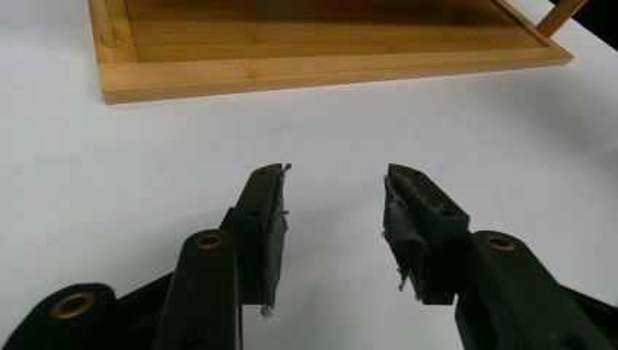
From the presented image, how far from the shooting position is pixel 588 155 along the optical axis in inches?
10.56

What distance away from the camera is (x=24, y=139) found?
0.470 feet

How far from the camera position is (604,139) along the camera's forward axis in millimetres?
291

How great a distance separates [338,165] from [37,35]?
18.8 cm

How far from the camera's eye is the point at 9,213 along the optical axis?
125 millimetres

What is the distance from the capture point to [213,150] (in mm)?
168

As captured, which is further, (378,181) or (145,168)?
(378,181)

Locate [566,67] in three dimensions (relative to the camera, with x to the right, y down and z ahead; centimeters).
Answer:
(29.6, -12.4, 36.1)

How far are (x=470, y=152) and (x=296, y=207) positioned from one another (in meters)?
0.142

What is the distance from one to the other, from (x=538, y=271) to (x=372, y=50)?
0.758 ft

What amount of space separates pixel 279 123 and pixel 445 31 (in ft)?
0.752

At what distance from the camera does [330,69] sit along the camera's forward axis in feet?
0.726

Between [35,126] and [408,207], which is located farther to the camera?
[35,126]

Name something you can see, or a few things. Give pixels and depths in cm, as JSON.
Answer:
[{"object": "lowest shelf", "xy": [328, 32], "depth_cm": 25.5}]

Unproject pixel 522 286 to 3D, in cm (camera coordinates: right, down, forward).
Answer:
(4.0, 2.1, 5.8)

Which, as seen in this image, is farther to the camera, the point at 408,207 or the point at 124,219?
the point at 124,219

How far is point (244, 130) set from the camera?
0.181m

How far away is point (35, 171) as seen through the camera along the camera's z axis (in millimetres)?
137
